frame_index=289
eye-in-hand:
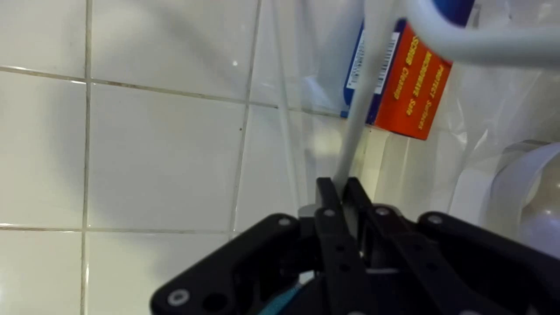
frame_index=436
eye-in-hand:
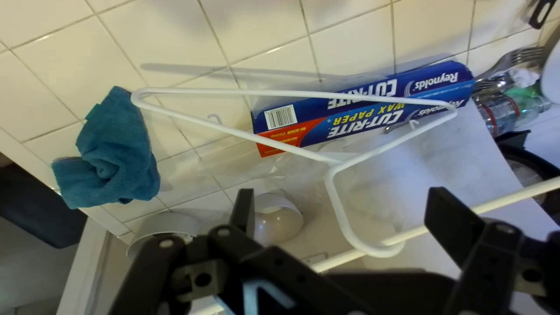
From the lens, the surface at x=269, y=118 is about 44.3 cm away.
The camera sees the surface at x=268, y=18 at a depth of 39.3 cm.
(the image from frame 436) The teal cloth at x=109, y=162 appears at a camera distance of 46.1 cm.
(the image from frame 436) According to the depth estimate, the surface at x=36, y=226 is 139.8 cm from the camera.
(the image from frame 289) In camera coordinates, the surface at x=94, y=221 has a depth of 24.6 cm.
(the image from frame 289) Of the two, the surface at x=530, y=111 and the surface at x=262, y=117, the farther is the surface at x=530, y=111.
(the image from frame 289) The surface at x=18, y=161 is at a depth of 22.2 cm.
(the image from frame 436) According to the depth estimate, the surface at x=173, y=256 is 10.1 cm from the camera.
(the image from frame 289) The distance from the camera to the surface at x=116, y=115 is 23.0 cm.
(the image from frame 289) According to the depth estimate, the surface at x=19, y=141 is 21.9 cm from the camera.
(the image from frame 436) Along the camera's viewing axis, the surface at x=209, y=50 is 40.9 cm out.
